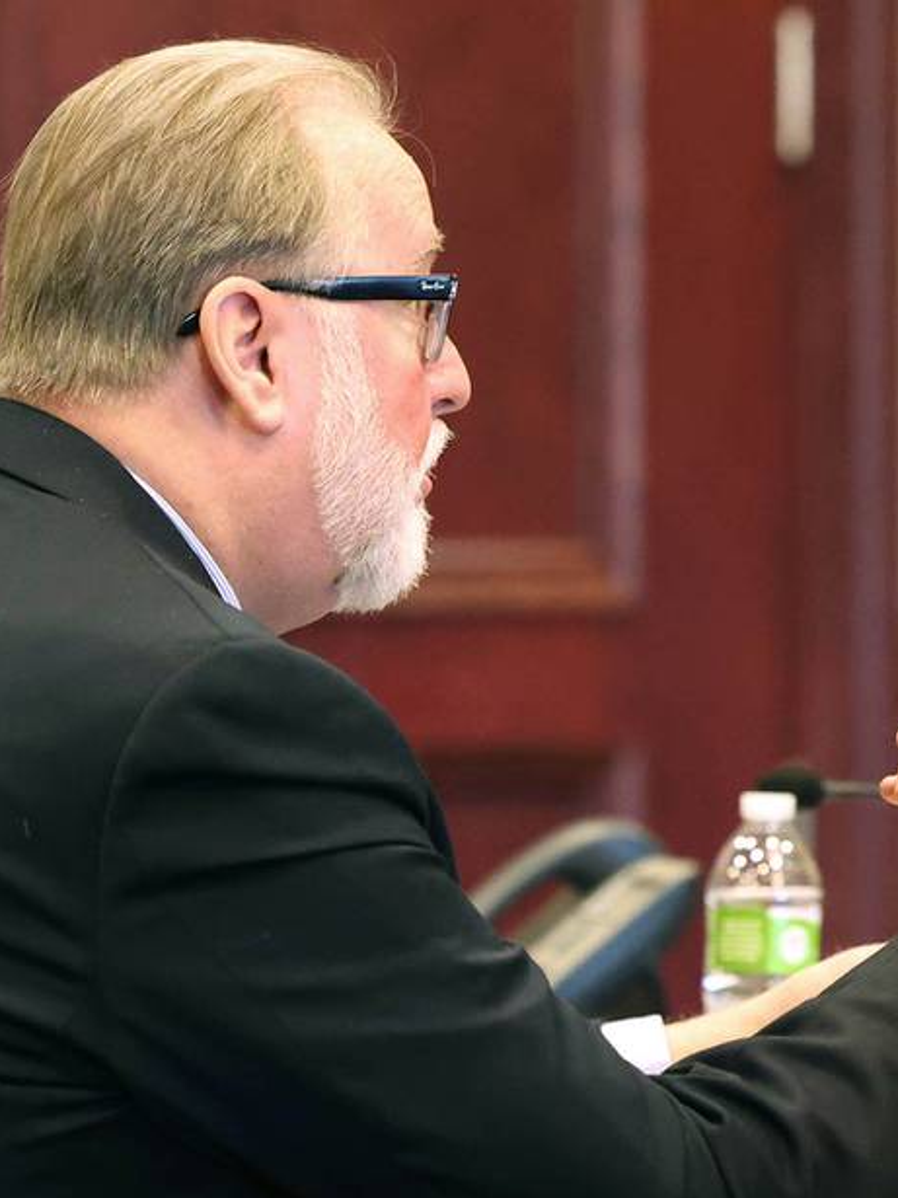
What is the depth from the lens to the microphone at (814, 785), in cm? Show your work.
Edges: (763, 774), (875, 798)
Physical size parallel to the image plane ~ 5.1 cm
Size in pixels = sqrt((875 - 763)**2 + (798 - 774)**2) = 115 px
Focal length ~ 12860 px
Distance = focal length * physical size / size in pixels = 12860 * 5.1 / 115 = 570.3 cm
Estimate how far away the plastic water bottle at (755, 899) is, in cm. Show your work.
Edges: (760, 790), (753, 996)
Physical size parallel to the image plane ~ 9.4 cm
Size in pixels = sqrt((760 - 753)**2 + (996 - 790)**2) = 206 px
Distance = focal length * physical size / size in pixels = 12860 * 9.4 / 206 = 586.8 cm
